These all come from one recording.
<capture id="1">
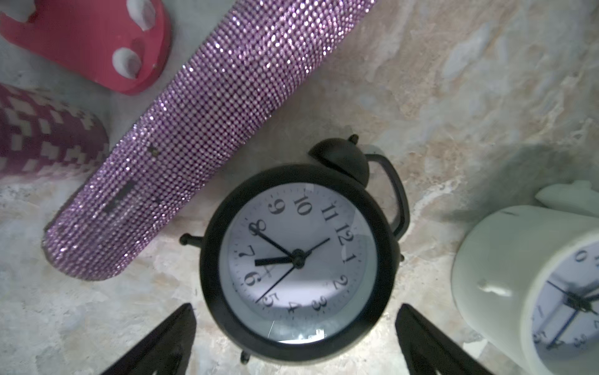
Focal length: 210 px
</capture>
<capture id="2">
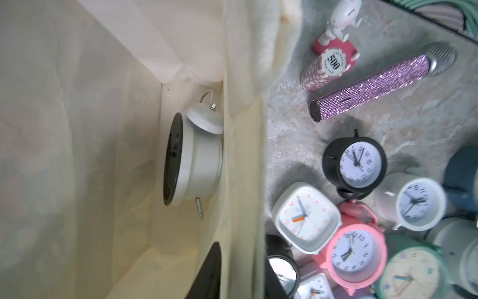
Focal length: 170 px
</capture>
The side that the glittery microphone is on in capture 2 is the right.
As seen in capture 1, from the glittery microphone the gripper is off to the right.
